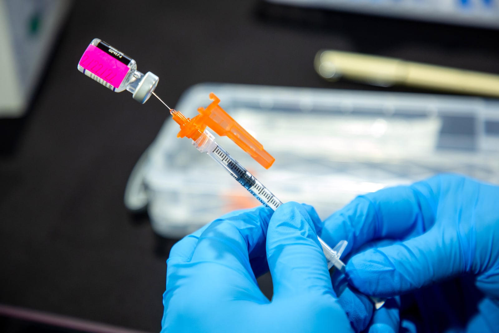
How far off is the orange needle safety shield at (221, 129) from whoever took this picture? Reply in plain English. Somewhere near 26.6 cm.
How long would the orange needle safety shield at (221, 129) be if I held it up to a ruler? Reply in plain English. Around 5.0 cm long.
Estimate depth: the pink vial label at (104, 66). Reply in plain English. Somewhere near 25.0 cm.
